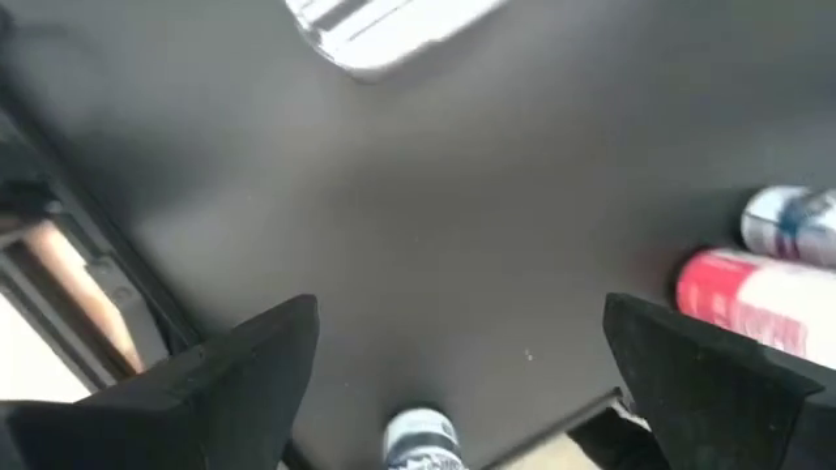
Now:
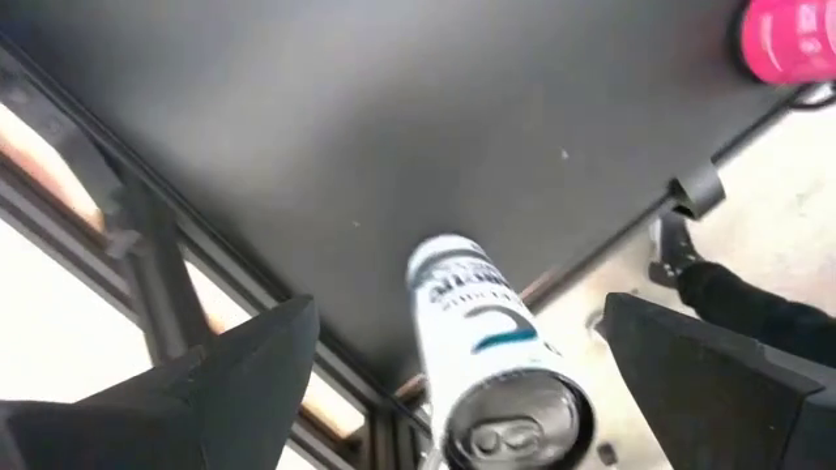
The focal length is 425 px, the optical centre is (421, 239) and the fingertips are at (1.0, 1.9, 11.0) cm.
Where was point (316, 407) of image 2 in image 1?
out of view
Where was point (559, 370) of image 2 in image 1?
out of view
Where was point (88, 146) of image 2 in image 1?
[146, 313]
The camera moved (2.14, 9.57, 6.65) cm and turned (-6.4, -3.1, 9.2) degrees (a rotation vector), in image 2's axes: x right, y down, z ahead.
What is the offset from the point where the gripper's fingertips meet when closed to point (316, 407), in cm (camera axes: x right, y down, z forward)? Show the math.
Match in image 1: out of view, so can't triangulate
Depth ≈ 31.2 cm
Right of the camera = (x - centre x) × depth / focal length = (316 - 421) × 31.2 / 425 = -7.7 cm
Down from the camera = (y - centre y) × depth / focal length = (407 - 239) × 31.2 / 425 = 12.3 cm
From the fingertips = (right, down, depth) - fingertips = (-7.7, 12.3, 31.2) - (1.0, 1.9, 11.0) = (-8.7, 10.4, 20.2) cm
Between the fingers? no
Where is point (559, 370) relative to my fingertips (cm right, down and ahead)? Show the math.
Match in image 1: out of view, so can't triangulate
Depth ≈ 14.6 cm
Right of the camera = (x - centre x) × depth / focal length = (559 - 421) × 14.6 / 425 = 4.7 cm
Down from the camera = (y - centre y) × depth / focal length = (370 - 239) × 14.6 / 425 = 4.5 cm
From the fingertips = (right, down, depth) - fingertips = (4.7, 4.5, 14.6) - (1.0, 1.9, 11.0) = (3.7, 2.6, 3.6) cm
Between the fingers? no
